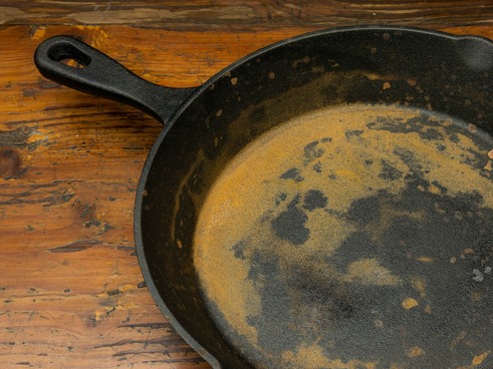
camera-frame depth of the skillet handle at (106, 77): 61.1 centimeters
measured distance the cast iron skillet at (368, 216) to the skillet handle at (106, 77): 16.7 centimeters
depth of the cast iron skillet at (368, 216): 64.3 centimeters
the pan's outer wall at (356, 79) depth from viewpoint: 67.2 centimeters
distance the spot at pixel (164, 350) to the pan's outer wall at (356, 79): 20.1 centimeters
